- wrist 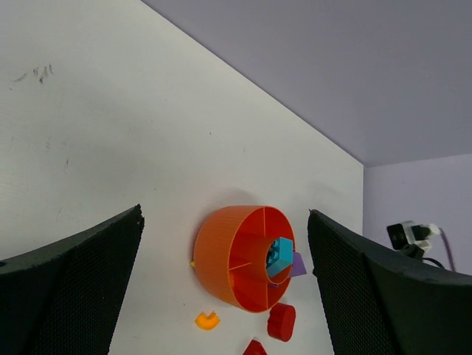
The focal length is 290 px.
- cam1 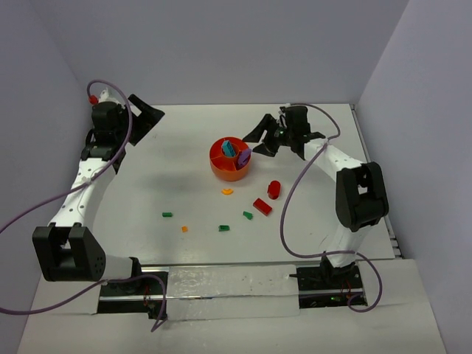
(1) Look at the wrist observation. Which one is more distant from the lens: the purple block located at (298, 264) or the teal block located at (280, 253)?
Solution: purple block
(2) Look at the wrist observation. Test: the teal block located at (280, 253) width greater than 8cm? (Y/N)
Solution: N
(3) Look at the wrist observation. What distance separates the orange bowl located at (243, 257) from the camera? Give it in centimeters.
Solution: 39.6
